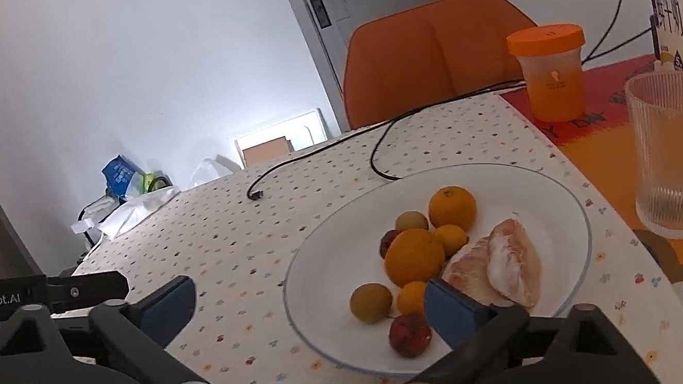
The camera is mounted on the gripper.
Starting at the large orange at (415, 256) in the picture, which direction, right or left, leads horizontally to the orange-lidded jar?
right
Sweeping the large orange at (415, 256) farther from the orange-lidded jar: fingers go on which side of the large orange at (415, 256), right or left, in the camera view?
right
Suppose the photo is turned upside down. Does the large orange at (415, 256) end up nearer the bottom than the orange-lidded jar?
no
